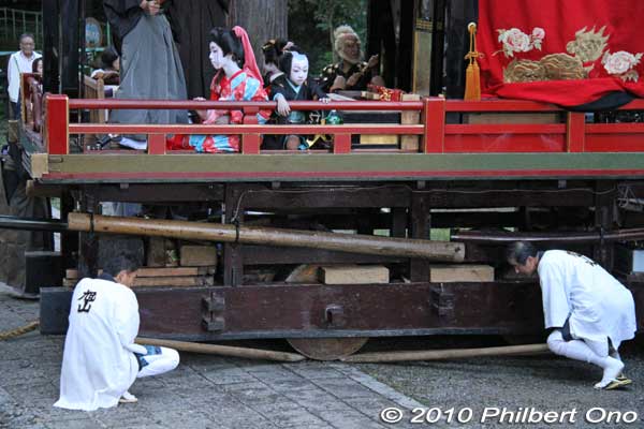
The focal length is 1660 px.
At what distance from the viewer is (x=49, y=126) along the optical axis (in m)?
10.3

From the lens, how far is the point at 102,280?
10185mm

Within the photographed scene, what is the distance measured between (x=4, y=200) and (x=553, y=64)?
18.0ft

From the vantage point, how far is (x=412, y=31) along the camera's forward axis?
44.3ft

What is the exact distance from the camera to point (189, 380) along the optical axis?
36.2ft

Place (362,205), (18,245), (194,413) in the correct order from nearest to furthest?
(194,413)
(362,205)
(18,245)

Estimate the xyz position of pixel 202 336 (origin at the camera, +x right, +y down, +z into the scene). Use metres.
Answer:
(-0.81, 0.83, 11.29)

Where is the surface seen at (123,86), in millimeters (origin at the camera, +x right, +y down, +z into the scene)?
(-1418, -918, 11902)

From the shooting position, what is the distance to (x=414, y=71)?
12838 mm

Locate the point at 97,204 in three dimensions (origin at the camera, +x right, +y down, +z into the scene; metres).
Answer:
(-1.49, -0.07, 10.99)

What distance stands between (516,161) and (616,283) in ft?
3.59

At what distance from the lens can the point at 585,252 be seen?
40.2ft

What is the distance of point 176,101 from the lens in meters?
10.6

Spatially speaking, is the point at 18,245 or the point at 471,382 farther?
the point at 18,245

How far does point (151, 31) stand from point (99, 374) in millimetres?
3025

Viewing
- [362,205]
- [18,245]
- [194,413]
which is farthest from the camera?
[18,245]

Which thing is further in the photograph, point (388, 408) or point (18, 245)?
point (18, 245)

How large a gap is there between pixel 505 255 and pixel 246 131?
2347mm

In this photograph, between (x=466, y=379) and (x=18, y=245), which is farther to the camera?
(x=18, y=245)

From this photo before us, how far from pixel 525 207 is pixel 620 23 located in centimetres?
183

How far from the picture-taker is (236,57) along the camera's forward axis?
11571 millimetres

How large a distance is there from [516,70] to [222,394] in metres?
3.20

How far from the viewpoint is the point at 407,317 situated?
11.7 meters
